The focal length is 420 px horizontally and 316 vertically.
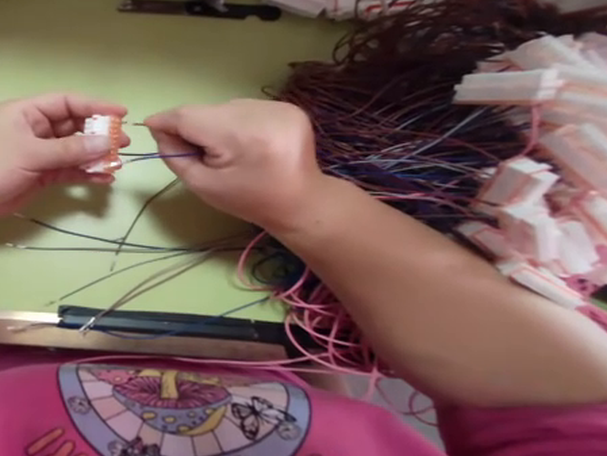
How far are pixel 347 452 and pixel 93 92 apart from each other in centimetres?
34.4

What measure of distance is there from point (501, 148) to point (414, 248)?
0.112 meters

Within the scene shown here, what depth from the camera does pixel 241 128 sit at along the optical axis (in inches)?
8.04

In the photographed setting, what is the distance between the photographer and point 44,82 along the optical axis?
29.1 centimetres

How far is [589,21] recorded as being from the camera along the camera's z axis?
17.23 inches

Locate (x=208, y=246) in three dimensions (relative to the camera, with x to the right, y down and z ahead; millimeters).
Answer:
(-66, 20, 321)

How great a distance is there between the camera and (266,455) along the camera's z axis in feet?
0.701

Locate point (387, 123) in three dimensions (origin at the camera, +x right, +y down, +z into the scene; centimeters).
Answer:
(5.1, -9.3, 33.0)

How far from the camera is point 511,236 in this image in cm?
29.2

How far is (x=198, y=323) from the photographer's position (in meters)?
0.313

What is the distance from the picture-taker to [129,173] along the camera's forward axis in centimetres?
33.6

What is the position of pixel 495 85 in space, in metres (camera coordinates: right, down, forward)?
(0.093, -0.102, 0.285)

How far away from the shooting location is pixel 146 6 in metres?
0.347

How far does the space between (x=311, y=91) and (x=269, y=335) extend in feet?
0.790

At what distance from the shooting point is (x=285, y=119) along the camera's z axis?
8.60 inches
